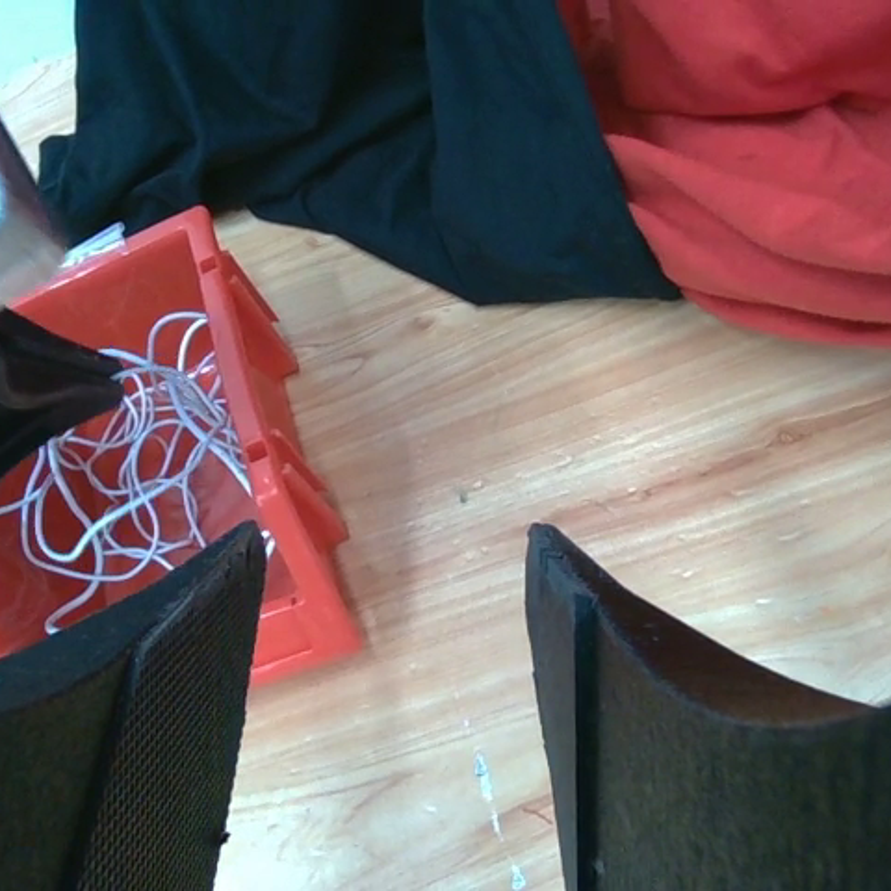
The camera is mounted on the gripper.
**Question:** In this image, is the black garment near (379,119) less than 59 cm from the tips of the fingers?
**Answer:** Yes

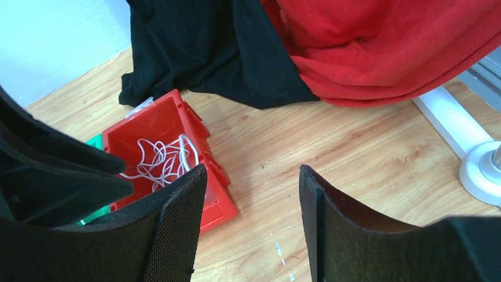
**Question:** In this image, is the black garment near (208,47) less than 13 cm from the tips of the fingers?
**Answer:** No

